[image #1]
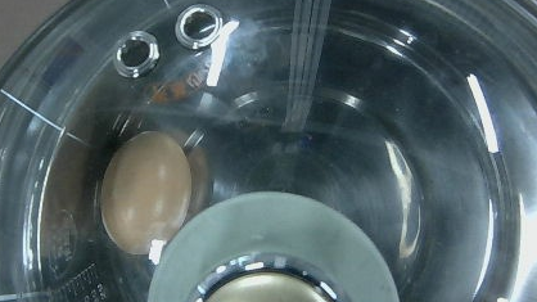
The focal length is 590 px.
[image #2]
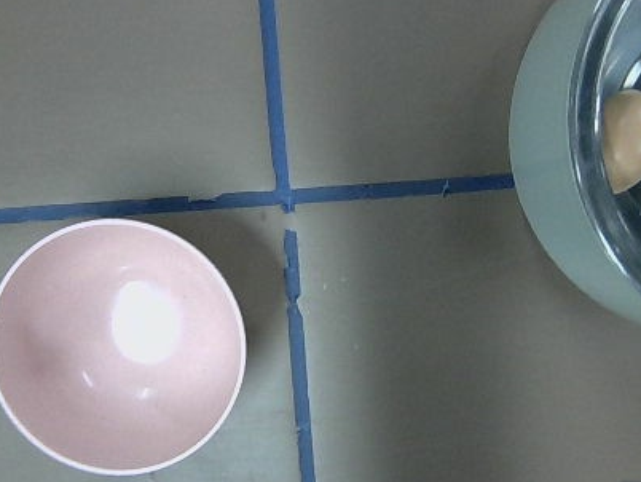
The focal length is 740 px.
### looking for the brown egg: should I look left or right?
right

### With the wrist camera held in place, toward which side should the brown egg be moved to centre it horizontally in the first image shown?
right

